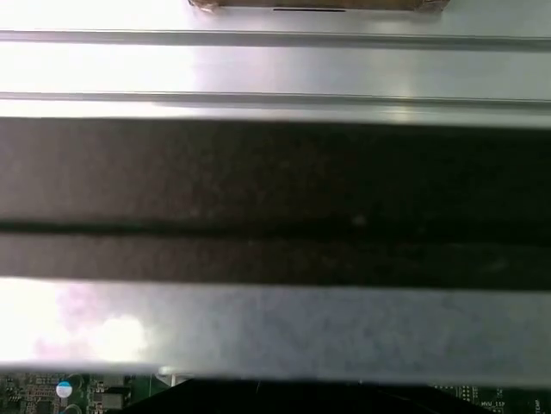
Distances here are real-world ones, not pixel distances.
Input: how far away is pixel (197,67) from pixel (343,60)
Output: 0.089 meters
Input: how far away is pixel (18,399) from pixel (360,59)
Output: 0.260 meters
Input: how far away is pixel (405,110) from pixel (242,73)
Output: 0.101 meters
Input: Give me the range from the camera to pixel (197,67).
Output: 0.207 meters
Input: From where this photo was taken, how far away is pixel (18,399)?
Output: 0.167 meters
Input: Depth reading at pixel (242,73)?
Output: 0.206 meters
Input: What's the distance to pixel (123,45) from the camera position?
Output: 0.208 meters
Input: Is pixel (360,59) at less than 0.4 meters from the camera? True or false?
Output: true
